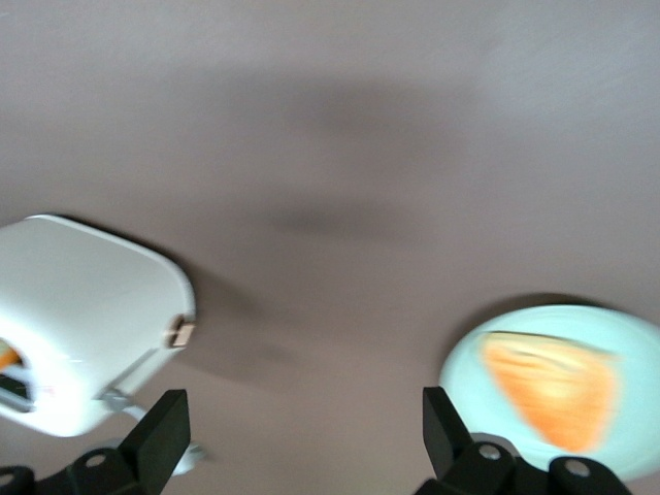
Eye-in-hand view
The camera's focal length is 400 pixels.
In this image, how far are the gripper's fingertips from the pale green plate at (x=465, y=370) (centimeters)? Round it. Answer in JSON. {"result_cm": 28}
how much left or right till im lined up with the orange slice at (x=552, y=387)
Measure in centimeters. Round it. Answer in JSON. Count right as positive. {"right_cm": 20}
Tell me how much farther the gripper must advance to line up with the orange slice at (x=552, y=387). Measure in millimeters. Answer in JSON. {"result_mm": 175}
